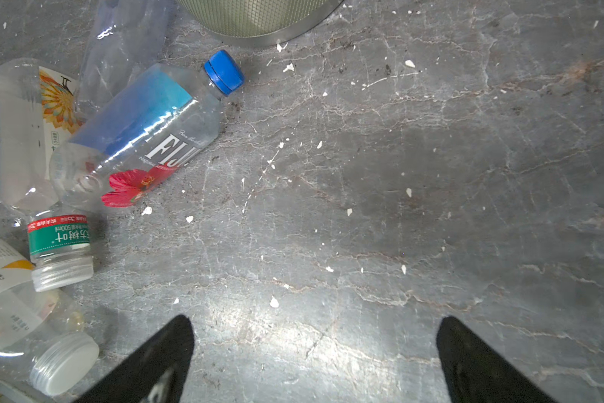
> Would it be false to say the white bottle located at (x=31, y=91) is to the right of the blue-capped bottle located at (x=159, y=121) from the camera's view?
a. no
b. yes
b. yes
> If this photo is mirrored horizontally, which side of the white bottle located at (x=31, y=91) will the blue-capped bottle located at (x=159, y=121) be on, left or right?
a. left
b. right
a. left
